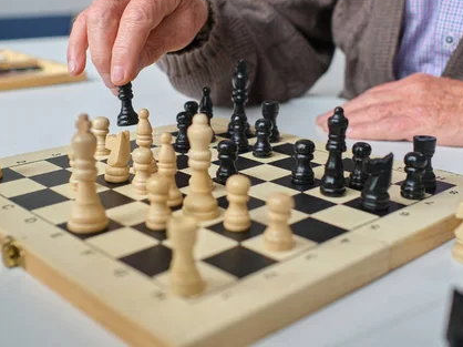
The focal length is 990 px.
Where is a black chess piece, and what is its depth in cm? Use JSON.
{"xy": [336, 155], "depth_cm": 77.5}
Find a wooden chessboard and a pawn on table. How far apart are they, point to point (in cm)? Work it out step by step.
Wooden chessboard: pixel (219, 252), depth ≈ 64.5 cm
Pawn on table: pixel (279, 223), depth ≈ 65.0 cm
Offset in the image plane ≈ 4.4 cm
Depth offset = 65.0 - 64.5 = 0.5 cm
Straight-line distance = sqrt(offset in the image plane^2 + depth offset^2) = sqrt(4.4^2 + 0.5^2) = 4.4 cm
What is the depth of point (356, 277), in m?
0.63
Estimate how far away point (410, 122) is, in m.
0.99
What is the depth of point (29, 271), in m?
0.66
